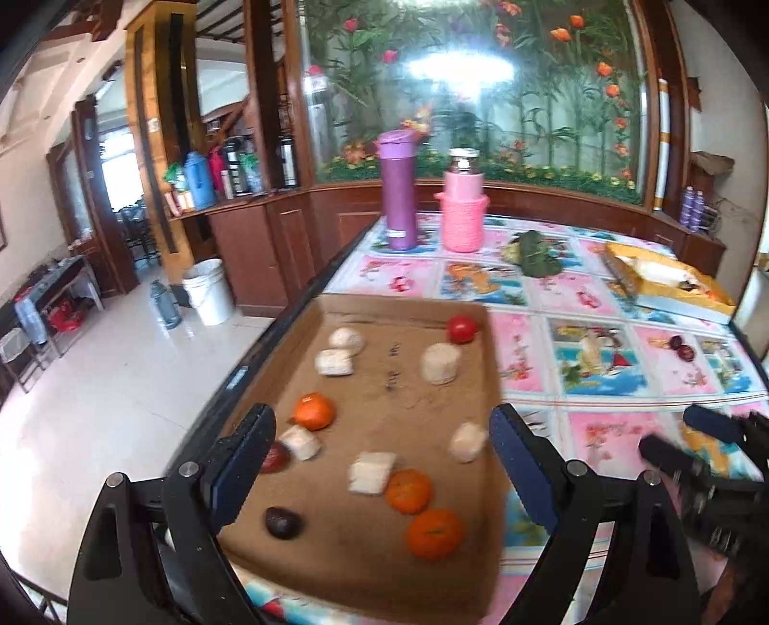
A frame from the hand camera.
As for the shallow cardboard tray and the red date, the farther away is the shallow cardboard tray.
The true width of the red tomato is 1.3 inches.
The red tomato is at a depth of 12.2 inches.
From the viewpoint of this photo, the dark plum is 6.2 inches away.
